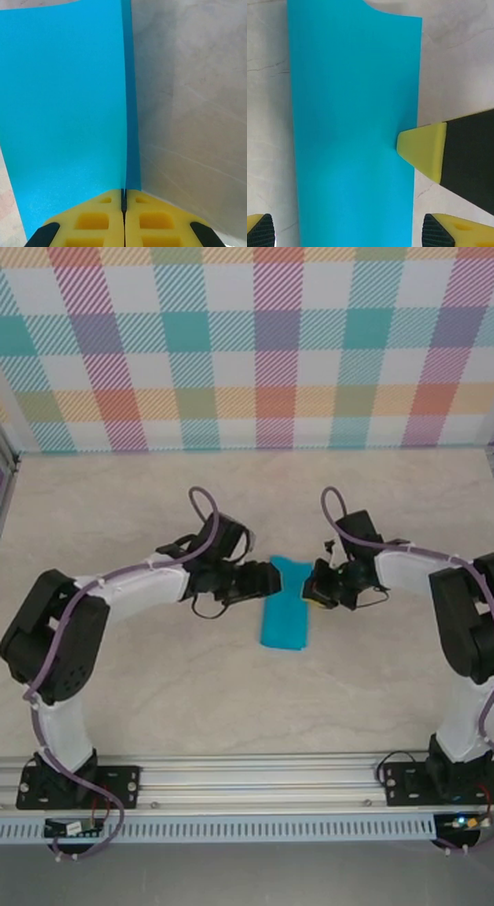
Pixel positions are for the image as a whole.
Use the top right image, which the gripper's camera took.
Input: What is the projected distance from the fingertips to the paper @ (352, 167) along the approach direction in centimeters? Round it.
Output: 6
